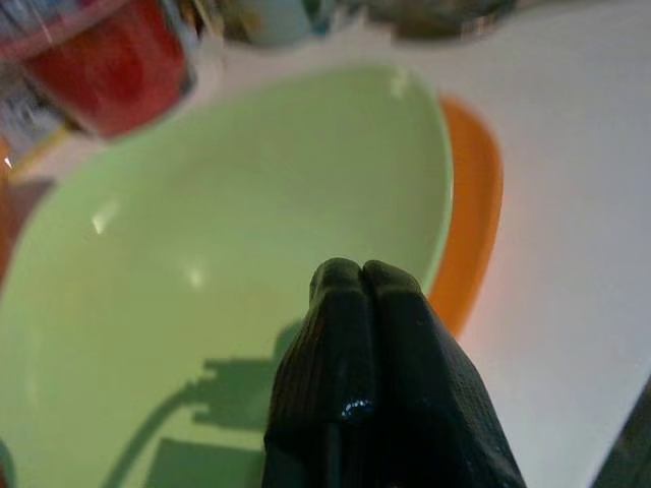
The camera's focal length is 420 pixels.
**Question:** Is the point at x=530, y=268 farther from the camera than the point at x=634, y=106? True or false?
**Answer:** false

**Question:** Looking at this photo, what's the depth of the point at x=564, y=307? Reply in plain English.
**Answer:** That's 0.138 m.

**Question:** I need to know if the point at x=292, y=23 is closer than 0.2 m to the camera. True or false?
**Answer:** false

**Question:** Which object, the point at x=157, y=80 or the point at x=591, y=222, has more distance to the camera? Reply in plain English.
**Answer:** The point at x=157, y=80 is more distant.

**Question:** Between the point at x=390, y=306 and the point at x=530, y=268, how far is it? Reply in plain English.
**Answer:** It comes to 0.099 m.

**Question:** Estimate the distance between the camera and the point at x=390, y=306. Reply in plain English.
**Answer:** Roughly 0.071 m from the viewpoint.

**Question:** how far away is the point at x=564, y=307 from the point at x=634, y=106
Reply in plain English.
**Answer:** Best guess: 0.104 m.

